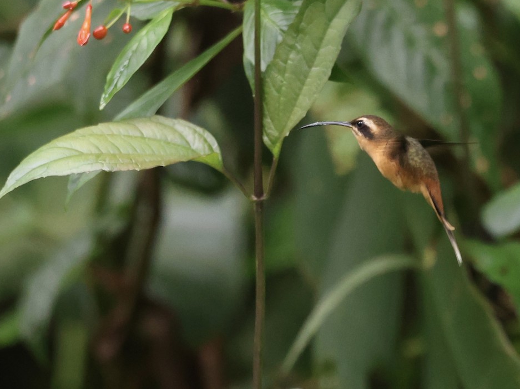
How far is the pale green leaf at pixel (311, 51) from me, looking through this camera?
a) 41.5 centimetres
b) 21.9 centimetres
a
